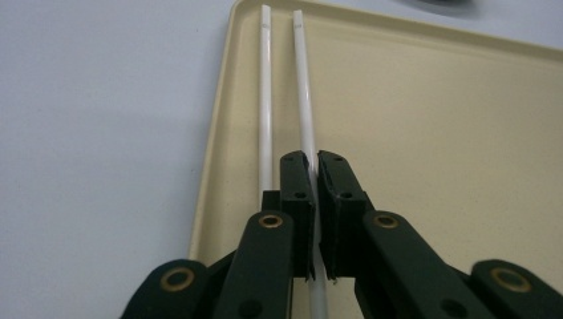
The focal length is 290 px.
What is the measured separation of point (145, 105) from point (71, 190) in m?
0.052

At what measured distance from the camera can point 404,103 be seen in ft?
0.602

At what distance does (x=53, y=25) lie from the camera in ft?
0.536

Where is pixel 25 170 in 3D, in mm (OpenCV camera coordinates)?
(-99, 5, 111)

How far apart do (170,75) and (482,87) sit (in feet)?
0.729

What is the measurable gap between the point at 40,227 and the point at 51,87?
74 millimetres

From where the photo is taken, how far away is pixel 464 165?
160 mm

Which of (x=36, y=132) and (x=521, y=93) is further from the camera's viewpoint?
(x=521, y=93)

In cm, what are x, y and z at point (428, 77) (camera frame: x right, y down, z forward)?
(10.8, -5.9, 20.8)

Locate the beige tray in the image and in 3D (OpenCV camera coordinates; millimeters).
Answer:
(430,133), at (90, -15, 171)

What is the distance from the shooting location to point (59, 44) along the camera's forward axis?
0.155m

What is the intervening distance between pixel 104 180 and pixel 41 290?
0.137ft

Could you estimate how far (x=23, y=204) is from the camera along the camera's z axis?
0.104 m

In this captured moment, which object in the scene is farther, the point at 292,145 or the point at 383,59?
the point at 383,59

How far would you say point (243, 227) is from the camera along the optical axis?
114mm

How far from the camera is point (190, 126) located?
0.141 metres

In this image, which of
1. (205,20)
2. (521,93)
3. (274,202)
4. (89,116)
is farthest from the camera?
(521,93)

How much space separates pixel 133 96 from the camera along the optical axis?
0.474 ft
